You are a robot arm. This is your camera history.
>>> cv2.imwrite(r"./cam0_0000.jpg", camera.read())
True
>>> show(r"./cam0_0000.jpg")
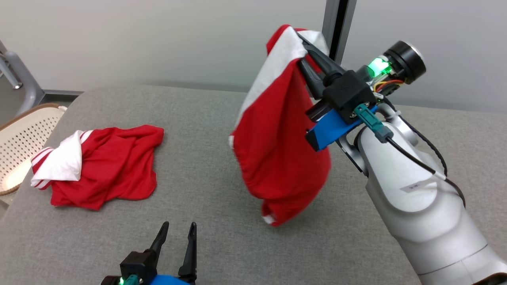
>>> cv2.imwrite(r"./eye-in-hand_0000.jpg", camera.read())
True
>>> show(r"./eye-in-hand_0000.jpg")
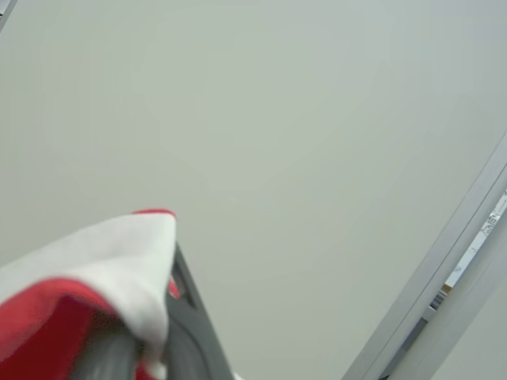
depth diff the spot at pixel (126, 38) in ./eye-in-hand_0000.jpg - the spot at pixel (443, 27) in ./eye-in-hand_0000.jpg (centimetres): 13.2
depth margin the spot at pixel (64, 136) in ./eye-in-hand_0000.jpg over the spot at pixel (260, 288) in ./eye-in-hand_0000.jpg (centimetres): 15.9
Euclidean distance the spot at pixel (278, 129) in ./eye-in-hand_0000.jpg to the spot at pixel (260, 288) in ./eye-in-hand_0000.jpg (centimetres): 25.6
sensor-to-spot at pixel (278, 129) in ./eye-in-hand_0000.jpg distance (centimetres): 67.9
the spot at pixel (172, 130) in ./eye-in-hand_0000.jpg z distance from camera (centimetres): 72.1
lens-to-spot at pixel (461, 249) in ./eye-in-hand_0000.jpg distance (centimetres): 58.5
